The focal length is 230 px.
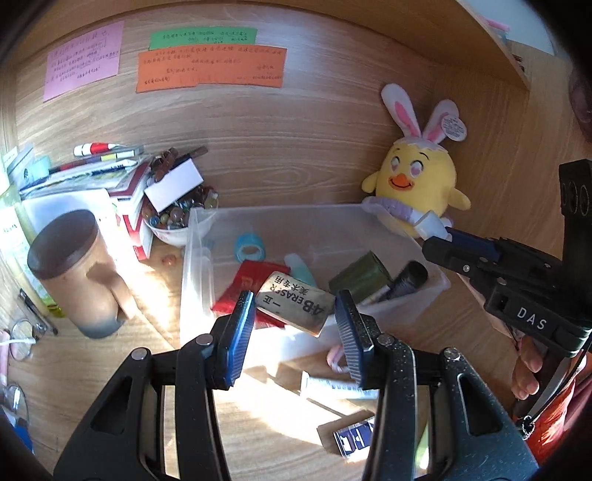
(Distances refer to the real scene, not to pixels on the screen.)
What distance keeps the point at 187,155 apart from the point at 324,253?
23.0cm

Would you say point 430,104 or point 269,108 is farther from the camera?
point 430,104

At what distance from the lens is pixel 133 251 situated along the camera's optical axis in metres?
0.23

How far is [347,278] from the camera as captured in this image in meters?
0.20

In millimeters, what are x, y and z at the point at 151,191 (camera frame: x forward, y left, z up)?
(231, 175, 58)

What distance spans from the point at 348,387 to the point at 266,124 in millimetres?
348

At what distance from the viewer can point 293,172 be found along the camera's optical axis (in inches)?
14.83

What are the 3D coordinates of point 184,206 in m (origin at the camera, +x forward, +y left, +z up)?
(0.266, 0.144, 0.043)

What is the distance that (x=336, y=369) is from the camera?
0.19 meters

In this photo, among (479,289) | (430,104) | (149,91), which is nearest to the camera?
(479,289)

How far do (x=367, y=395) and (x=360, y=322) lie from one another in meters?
0.14

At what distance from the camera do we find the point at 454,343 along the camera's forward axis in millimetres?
219

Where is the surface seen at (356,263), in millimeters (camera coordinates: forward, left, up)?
(207, -56, -22)

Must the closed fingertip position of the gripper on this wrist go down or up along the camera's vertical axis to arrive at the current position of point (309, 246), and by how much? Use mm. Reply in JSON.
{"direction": "up", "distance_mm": 24}

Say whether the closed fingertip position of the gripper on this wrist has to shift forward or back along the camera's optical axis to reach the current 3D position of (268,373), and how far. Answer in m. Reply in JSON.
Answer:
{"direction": "forward", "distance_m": 0.054}

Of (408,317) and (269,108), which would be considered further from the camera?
(269,108)

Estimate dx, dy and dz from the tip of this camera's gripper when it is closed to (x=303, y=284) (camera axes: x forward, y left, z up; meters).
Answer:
(-0.008, -0.005, 0.010)

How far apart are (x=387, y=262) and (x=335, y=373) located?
0.579ft

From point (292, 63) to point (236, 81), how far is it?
0.08 m

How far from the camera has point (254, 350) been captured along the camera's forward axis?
15.7cm

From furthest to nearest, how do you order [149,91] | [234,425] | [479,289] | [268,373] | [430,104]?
[430,104] > [149,91] > [268,373] > [234,425] > [479,289]

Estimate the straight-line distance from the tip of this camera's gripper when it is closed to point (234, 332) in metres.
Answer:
0.05

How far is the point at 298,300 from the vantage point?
116 millimetres

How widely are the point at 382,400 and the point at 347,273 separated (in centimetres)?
15.8

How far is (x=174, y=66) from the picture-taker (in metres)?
0.20

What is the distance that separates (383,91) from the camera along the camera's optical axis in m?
0.32

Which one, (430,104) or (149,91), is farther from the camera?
(430,104)
